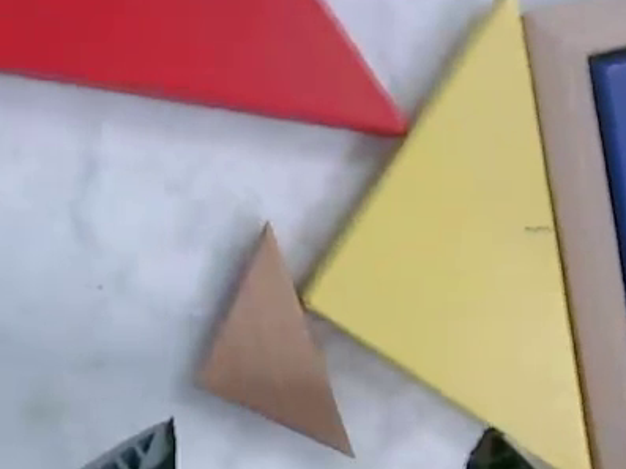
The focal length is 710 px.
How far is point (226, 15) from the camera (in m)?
0.127
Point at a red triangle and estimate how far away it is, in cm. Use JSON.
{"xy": [144, 18], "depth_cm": 12.7}
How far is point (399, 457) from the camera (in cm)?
14.7
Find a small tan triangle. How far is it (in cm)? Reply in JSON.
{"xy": [265, 345], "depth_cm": 13.8}
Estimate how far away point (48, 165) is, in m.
0.138
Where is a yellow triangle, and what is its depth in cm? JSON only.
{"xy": [465, 250], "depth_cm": 13.3}
